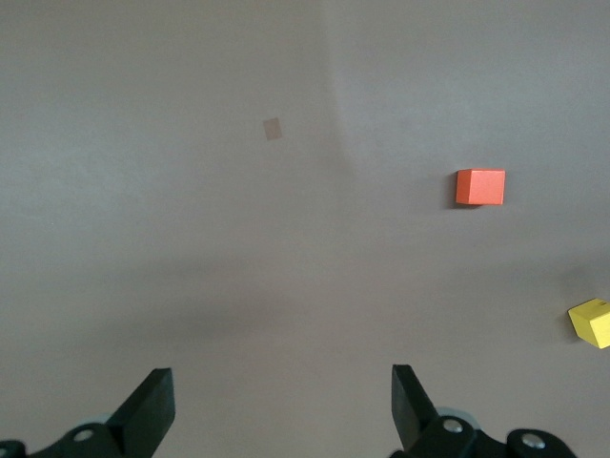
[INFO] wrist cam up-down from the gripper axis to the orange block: Up 98 millimetres
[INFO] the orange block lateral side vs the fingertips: Right
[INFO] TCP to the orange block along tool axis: 358 millimetres
